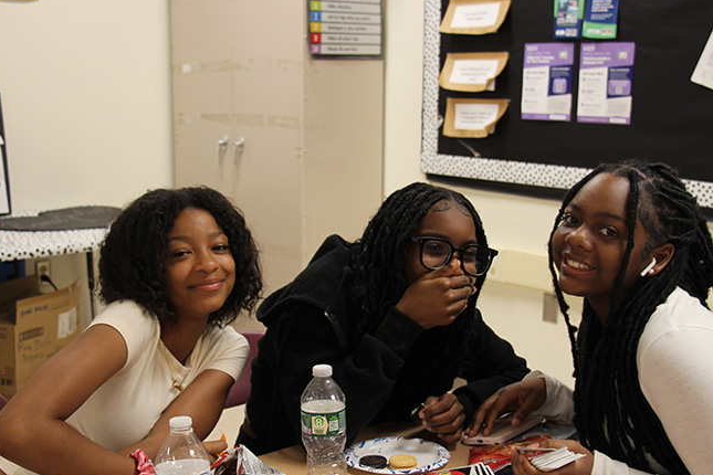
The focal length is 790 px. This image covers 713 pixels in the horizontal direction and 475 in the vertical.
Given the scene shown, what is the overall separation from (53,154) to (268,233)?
1194mm

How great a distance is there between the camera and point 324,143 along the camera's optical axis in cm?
382

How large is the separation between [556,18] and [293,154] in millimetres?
1352

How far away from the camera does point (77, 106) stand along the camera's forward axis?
13.7ft

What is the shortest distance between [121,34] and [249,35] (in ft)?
2.70

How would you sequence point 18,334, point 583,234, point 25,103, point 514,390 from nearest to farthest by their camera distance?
point 583,234 → point 514,390 → point 18,334 → point 25,103

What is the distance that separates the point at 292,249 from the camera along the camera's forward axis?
3.86 meters

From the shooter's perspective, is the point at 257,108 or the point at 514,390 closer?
the point at 514,390

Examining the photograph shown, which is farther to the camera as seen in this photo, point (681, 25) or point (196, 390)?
point (681, 25)

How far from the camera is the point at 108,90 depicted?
4.27m

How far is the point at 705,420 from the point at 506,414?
59 centimetres

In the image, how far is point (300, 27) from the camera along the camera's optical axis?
369 centimetres

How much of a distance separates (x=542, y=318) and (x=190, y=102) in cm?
221

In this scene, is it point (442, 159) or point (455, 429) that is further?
point (442, 159)

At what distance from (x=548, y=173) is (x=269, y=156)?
4.55 feet

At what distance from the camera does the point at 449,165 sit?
3.69 metres

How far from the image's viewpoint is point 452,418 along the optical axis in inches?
66.2

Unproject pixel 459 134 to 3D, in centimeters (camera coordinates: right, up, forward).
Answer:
(47, 47, 361)

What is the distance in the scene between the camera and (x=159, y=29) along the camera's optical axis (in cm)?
439

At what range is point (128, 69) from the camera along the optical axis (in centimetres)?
432

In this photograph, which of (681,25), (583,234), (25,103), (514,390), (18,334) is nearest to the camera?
(583,234)

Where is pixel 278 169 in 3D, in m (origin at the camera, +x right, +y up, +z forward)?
(-0.38, 0.33, 3.87)

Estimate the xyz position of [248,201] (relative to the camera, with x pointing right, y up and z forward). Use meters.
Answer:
(-0.55, 0.18, 4.02)
